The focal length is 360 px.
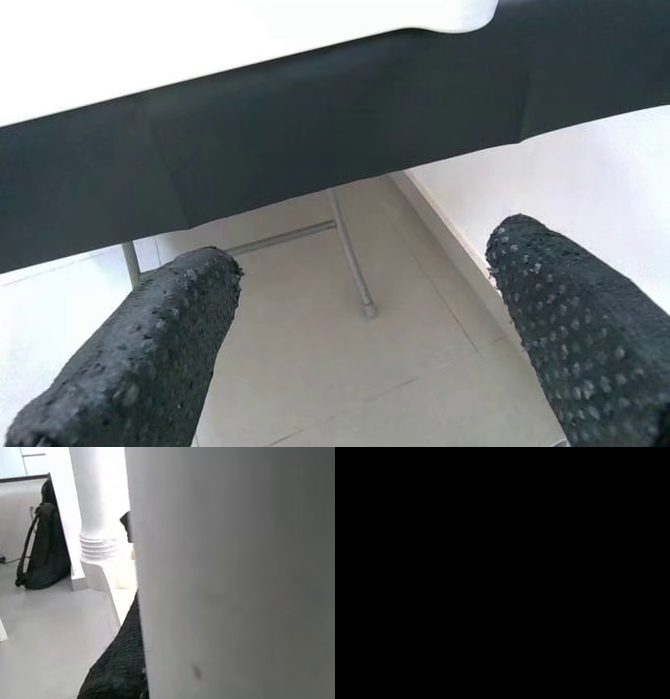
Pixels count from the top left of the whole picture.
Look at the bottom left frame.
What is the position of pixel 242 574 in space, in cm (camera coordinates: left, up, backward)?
(-1.0, 0.0, -4.6)

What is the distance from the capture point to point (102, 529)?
1.322 feet

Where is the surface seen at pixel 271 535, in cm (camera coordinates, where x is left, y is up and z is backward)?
(-1.3, 0.5, -4.3)

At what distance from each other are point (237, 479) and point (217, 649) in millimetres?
25

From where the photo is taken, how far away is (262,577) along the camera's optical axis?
45 millimetres

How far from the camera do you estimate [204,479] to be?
0.044 m

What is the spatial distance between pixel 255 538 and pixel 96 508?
369 mm

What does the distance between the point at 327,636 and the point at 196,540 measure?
0.022 metres

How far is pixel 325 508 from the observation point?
40 mm

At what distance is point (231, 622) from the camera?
0.163 ft

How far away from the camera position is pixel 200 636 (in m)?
0.053

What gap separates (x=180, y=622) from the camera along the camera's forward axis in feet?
0.177

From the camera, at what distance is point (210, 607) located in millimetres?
50

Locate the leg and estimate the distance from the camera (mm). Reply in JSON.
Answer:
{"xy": [301, 552], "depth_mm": 42}

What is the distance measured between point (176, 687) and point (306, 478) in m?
0.038
